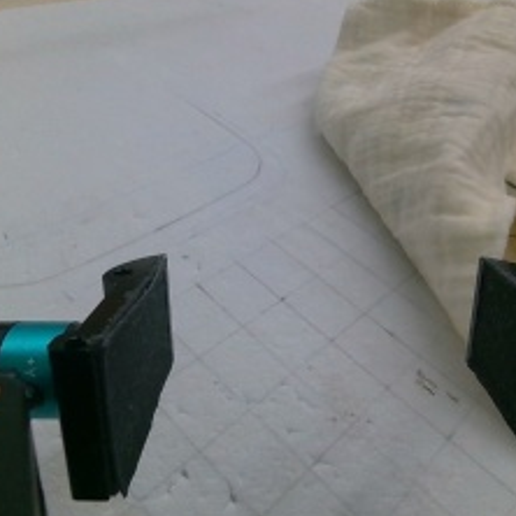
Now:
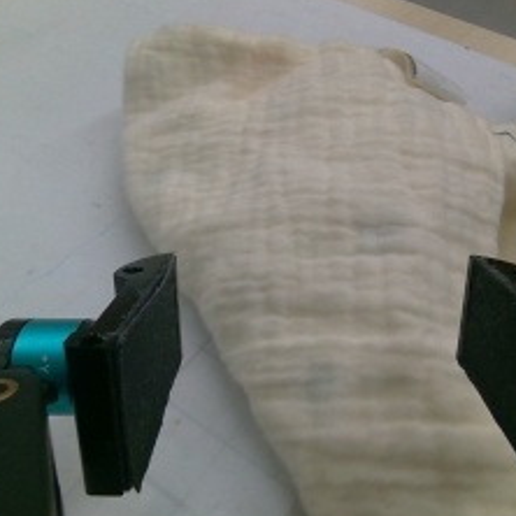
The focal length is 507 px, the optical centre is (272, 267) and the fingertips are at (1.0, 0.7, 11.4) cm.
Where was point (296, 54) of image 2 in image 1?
[467, 8]
